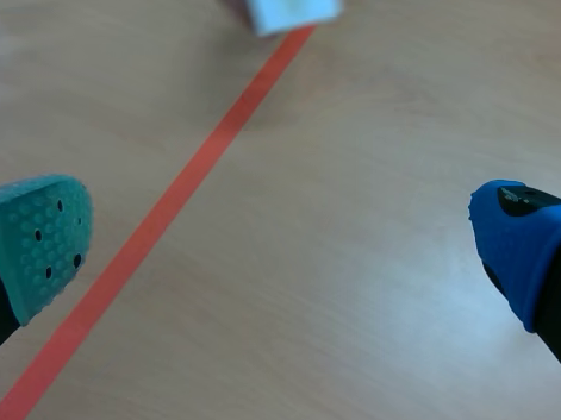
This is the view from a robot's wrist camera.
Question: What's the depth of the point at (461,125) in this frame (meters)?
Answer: 0.390 meters

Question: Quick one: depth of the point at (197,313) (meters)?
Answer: 0.331 meters

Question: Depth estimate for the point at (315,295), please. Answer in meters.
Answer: 0.331 meters

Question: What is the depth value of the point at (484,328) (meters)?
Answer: 0.312 meters

